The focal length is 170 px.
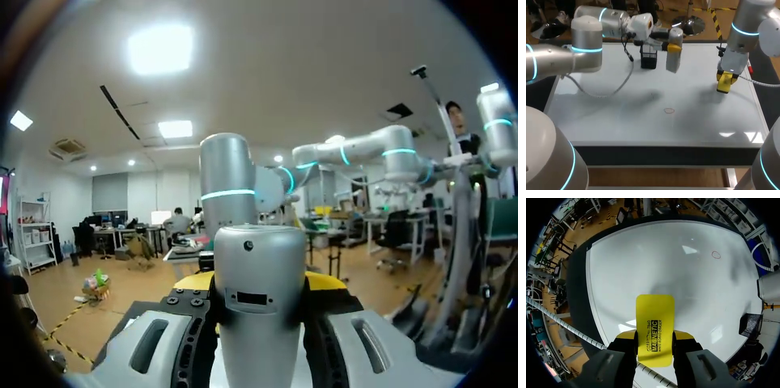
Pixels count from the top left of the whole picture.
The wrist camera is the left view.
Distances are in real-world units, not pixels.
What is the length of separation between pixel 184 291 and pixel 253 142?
12.821 ft

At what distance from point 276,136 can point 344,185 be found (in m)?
2.804

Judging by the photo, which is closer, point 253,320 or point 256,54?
point 253,320

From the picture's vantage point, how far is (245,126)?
3001 millimetres

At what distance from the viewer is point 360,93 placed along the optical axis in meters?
1.807

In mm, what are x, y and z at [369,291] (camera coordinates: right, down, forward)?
(1242, 1078, 1513)

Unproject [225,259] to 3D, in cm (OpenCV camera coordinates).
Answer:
(-1.8, 2.8, 7.6)

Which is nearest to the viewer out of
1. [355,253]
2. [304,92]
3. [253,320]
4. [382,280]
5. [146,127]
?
[253,320]

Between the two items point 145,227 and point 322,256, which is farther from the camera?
point 145,227

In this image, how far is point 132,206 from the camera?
386.0 centimetres

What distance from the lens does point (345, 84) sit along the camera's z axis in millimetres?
1681

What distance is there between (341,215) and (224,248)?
4.330m

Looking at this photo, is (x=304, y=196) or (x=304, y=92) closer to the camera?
(x=304, y=92)

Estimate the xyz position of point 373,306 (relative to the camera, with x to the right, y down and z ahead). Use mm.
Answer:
(1111, 1076, 1214)

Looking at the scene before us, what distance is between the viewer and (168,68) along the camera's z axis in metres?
1.191

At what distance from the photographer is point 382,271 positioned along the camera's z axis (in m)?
1.952

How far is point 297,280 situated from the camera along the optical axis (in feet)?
0.250

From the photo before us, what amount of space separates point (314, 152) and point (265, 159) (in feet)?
13.971

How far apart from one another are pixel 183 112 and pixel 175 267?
2250 millimetres

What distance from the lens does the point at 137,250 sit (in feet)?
8.456

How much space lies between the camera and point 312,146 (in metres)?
0.648

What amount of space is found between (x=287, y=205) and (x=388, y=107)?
2428mm

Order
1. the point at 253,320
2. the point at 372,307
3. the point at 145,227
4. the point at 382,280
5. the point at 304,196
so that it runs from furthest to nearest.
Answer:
the point at 304,196, the point at 145,227, the point at 382,280, the point at 372,307, the point at 253,320
